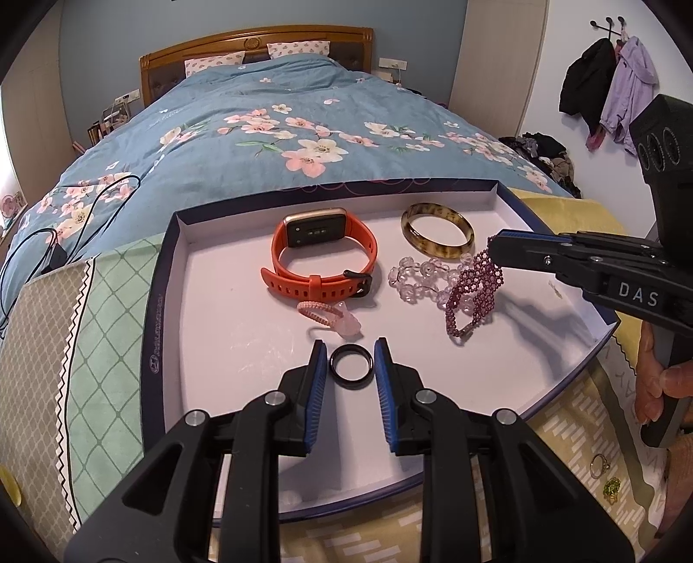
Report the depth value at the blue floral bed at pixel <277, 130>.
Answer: about 48.0 cm
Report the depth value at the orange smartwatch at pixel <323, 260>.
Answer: about 17.6 cm
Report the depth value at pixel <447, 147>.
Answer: about 61.0 cm
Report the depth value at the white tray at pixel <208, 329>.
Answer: about 13.5 cm
